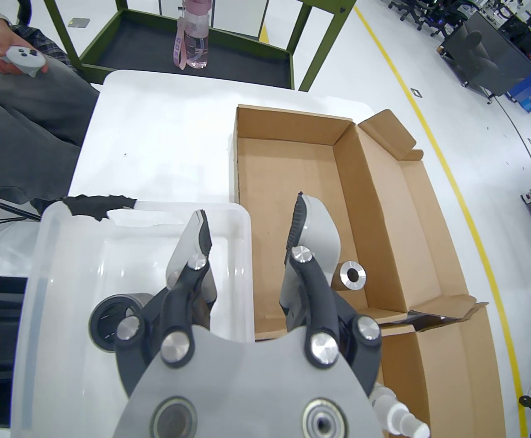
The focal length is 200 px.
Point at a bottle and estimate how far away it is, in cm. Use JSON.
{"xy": [196, 9], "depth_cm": 52.0}
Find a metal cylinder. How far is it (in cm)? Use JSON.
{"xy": [349, 276], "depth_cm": 27.3}
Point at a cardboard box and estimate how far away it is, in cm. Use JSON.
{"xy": [366, 171], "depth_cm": 32.4}
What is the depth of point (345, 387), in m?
0.049
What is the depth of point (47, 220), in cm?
17.5
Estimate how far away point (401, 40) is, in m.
2.277
